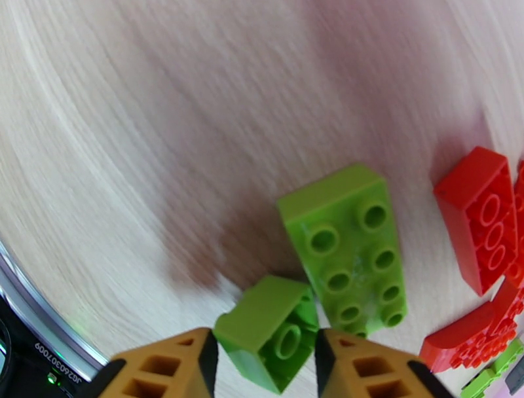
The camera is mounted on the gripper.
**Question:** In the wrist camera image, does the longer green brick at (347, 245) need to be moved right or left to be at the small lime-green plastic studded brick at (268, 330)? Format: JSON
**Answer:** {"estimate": "left"}

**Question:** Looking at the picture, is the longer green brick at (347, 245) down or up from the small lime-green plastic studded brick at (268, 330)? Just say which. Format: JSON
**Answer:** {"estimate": "up"}

